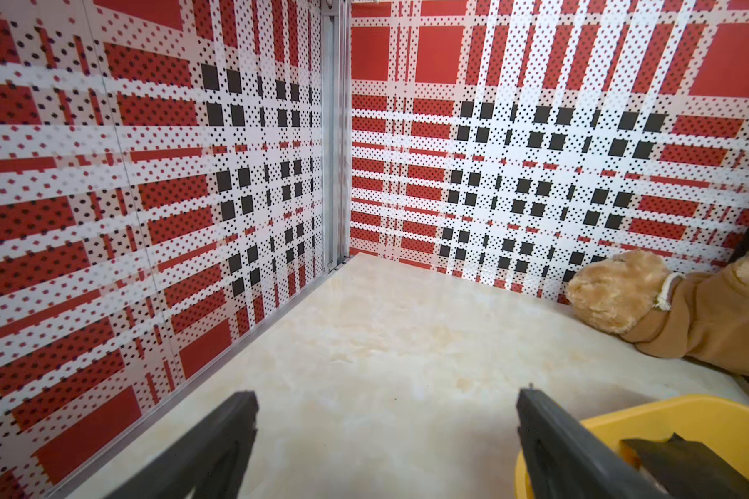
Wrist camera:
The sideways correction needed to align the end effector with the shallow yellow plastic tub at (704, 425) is 27 centimeters right.
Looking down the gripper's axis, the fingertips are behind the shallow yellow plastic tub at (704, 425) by 8 centimeters.
